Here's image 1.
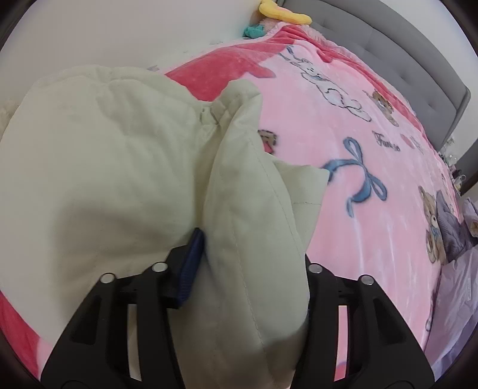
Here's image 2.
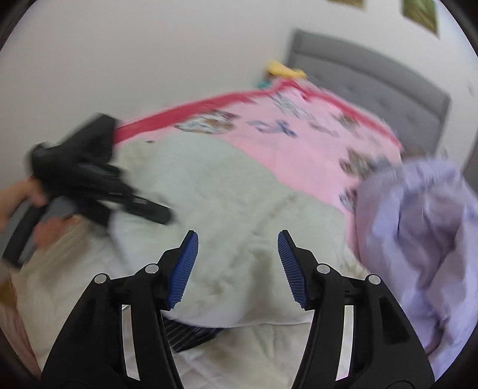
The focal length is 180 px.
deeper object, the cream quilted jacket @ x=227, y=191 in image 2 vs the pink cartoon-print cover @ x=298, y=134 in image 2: the pink cartoon-print cover
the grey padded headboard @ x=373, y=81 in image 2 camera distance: 989 millimeters
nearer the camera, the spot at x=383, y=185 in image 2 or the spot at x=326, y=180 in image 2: the spot at x=383, y=185 in image 2
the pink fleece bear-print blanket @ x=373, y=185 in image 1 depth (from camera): 259 millimeters
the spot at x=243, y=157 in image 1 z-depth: 112 millimeters
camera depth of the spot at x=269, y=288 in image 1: 70 millimeters
